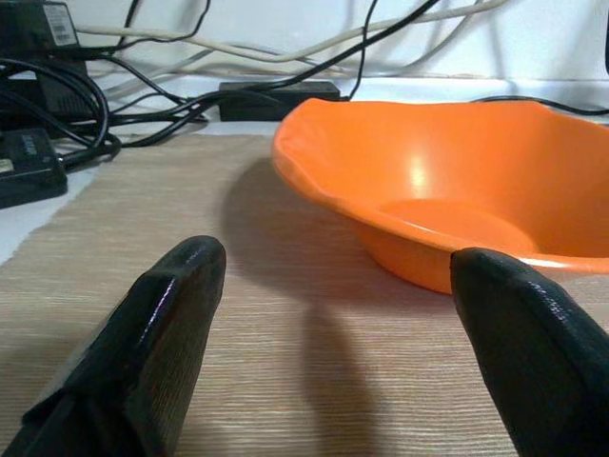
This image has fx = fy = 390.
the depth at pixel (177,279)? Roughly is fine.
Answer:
7 centimetres.
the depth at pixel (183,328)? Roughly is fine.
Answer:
7 centimetres.
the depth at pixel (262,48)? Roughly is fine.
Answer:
44 centimetres.
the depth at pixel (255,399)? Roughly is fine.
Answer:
13 centimetres.
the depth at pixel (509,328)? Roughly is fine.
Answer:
7 centimetres.
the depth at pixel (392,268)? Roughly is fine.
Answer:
18 centimetres.
